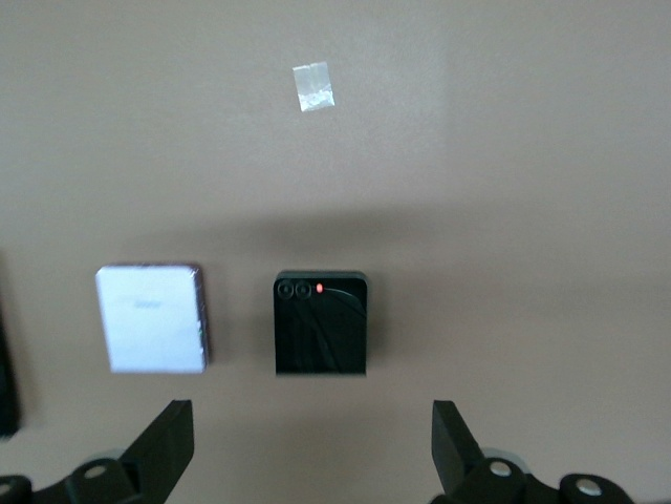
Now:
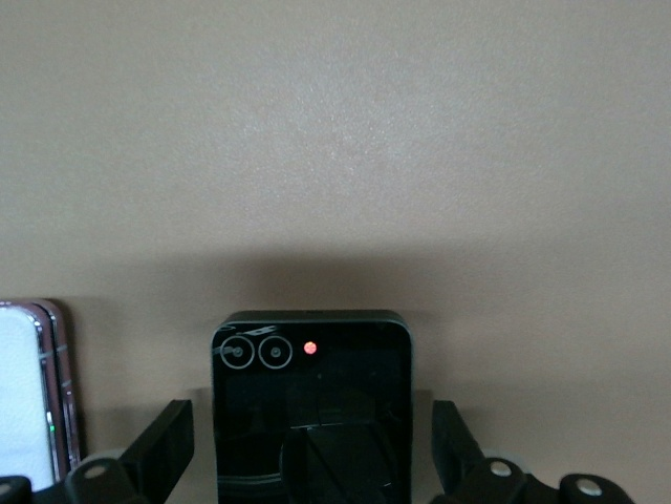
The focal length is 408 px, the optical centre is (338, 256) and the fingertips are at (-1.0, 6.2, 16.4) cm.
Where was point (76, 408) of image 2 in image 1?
[206, 320]
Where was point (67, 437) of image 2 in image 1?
[204, 336]
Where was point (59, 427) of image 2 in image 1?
[201, 329]
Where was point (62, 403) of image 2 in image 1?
[201, 316]
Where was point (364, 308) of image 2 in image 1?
[346, 268]
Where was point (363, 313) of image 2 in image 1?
[344, 272]
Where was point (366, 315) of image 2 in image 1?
[346, 273]
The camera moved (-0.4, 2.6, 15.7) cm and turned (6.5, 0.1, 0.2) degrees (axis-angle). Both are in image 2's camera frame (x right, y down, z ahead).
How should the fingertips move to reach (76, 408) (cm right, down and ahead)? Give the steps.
Match in image 1: (206, 320)
Lens distortion: small
Corrected for the turn = (206, 320) rotated by (-6.5, -0.1, -0.2) degrees = (202, 369)
Parallax in x = 202 − 76 = 126 px
Pixels from centre = 202 − 338 = -136 px
Depth = (focal length × move right − pixels from centre × move ahead) / parallax = (408 × (-0.4) − (-136) × 15.7) / 126 = (-163.2 − (-2135.2)) / 126 = 1972 / 126 = 15.7 cm
Right of the camera = (x − centre x) × depth / focal length = (76 − 338) × 15.7 / 408 = -10.1 cm
Down from the camera = (y − centre y) × depth / focal length = (408 − 256) × 15.7 / 408 = 5.8 cm
From the fingertips = (right, down, depth) − fingertips = (-10.1, 5.8, 15.7) − (-1.0, 6.2, 16.4) = (-9.1, -0.4, -0.7) cm
Between the fingers? no
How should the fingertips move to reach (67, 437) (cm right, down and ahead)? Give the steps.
Match in image 1: (204, 336)
Lens distortion: small
Corrected for the turn = (204, 336) rotated by (-6.5, -0.1, -0.2) degrees = (200, 386)
Parallax in x = 200 − 67 = 133 px
Pixels from centre = 200 − 338 = -138 px
Depth = (focal length × move right − pixels from centre × move ahead) / parallax = (408 × (-0.4) − (-138) × 15.7) / 133 = (-163.2 − (-2166.6)) / 133 = 2003.4 / 133 = 15.1 cm
Right of the camera ≈ -10.2 cm
Down from the camera ≈ 6.8 cm
From the fingertips = (right, down, depth) − fingertips = (-10.2, 6.8, 15.1) − (-1.0, 6.2, 16.4) = (-9.2, 0.6, -1.3) cm
Between the fingers? no
